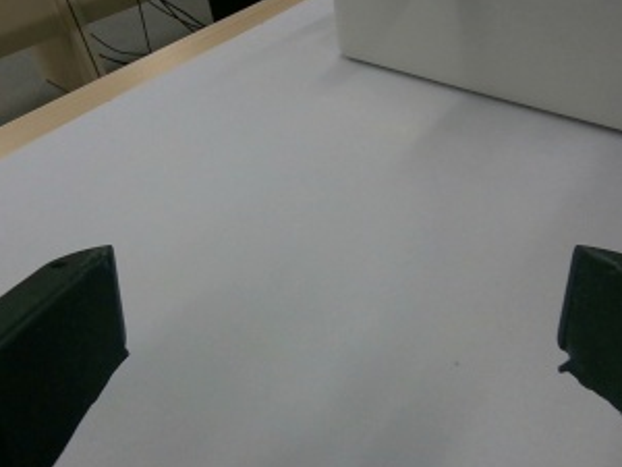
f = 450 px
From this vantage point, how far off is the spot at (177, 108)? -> It's 38.1cm away.
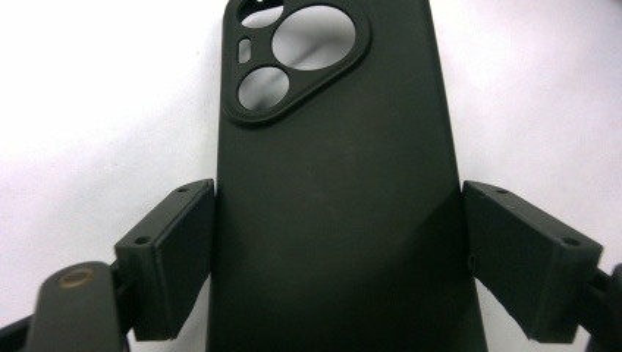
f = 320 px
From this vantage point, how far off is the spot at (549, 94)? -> It's 13.9cm away.
